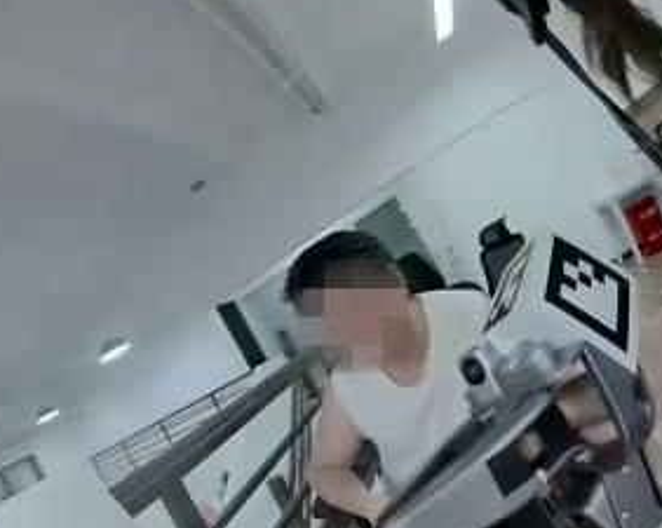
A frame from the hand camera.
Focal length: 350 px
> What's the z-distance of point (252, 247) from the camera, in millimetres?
about 5600 mm
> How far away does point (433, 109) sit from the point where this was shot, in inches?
about 208.9 in
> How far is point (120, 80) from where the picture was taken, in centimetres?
about 251.8 cm
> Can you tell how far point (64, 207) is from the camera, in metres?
about 2.843 m
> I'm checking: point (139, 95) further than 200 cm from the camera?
yes
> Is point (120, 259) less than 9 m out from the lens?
yes
